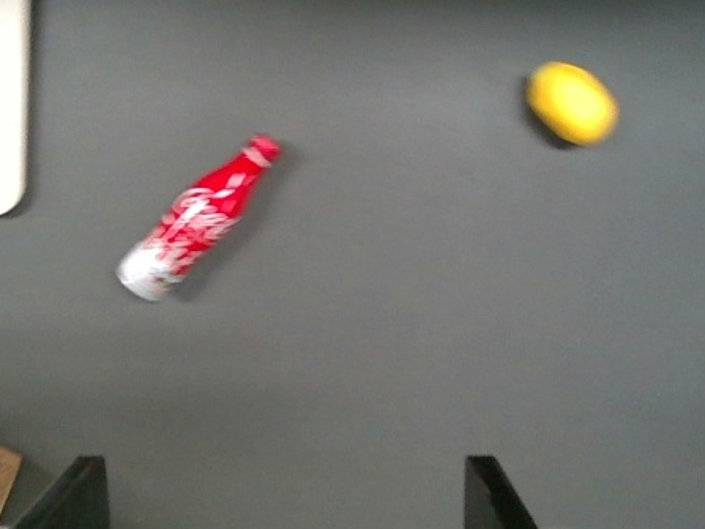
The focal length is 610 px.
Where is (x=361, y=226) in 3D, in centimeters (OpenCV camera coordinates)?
(0.8, -3.7, 59.8)

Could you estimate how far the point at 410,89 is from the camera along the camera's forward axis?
57.9 centimetres

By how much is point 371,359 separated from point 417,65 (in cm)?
29.0

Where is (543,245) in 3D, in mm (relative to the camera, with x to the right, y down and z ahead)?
(186, -19, 606)

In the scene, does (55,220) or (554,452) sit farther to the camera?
(554,452)

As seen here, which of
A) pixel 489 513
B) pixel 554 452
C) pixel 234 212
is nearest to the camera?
pixel 489 513

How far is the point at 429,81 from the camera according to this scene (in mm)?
578

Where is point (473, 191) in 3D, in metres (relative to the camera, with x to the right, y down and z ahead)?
(0.117, -0.070, 0.596)

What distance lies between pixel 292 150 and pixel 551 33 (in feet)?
0.871

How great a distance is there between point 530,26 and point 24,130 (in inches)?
19.51

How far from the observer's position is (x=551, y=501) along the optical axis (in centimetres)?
65.1

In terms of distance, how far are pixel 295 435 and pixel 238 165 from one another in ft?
0.934

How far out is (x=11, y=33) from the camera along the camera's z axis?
55.8 cm

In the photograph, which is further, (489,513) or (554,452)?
(554,452)

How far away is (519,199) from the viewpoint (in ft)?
1.963

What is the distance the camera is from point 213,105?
576 millimetres

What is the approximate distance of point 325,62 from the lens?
0.572 metres

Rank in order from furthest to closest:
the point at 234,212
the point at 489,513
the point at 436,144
the point at 436,144
the point at 234,212
the point at 489,513

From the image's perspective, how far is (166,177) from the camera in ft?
1.923

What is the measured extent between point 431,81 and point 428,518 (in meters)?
0.449

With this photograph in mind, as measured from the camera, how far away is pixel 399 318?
0.614 metres

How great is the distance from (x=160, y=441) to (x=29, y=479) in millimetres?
154

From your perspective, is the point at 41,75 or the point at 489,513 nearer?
the point at 489,513
